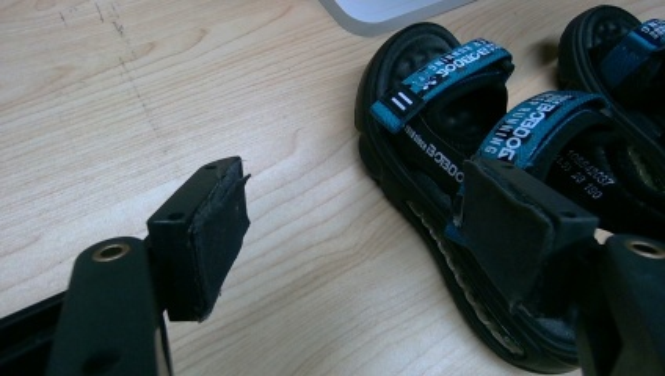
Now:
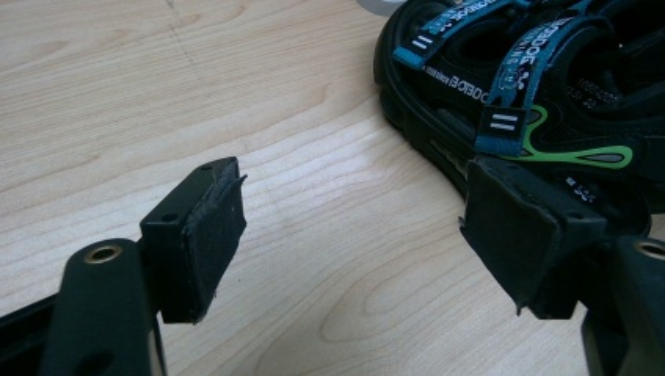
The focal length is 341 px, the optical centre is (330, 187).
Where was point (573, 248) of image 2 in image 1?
on the gripper
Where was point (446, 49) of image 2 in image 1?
[427, 111]
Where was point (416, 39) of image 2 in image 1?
[395, 96]
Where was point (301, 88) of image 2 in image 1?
[270, 136]
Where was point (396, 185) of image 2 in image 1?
[370, 253]
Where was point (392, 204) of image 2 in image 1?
[366, 277]
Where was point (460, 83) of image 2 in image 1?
[436, 154]
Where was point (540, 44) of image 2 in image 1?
[528, 133]
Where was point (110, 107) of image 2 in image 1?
[52, 172]
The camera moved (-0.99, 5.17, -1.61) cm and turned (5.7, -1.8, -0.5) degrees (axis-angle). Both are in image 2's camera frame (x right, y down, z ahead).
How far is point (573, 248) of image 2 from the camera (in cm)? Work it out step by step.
In image 1: it moves with the camera, so can't triangulate
Depth by eye ≈ 6.7 cm
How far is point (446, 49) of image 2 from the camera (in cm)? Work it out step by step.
In image 1: (427, 111)
Lens distortion: small
Without the rotation = (427, 111) rotated by (-5.7, 1.8, 0.5) degrees = (437, 146)
Parallax in y = 146 − 49 = 97 px
Pixels from centre = 146 − 187 = -41 px
Depth = (focal length × move down − pixels from centre × move ahead) / parallax = (341 × 5.17 − (-41) × (-1.61)) / 97 = (1762.97 − 66.01) / 97 = 1696.96 / 97 = 17.5 cm
